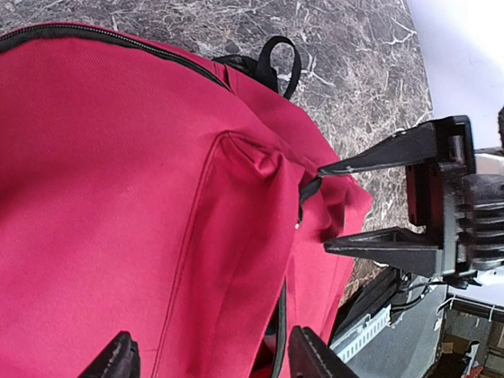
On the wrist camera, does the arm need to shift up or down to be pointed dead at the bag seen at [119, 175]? up
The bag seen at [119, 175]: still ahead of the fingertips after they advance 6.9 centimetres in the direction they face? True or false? true
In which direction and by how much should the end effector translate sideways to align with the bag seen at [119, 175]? left: 5.1 centimetres
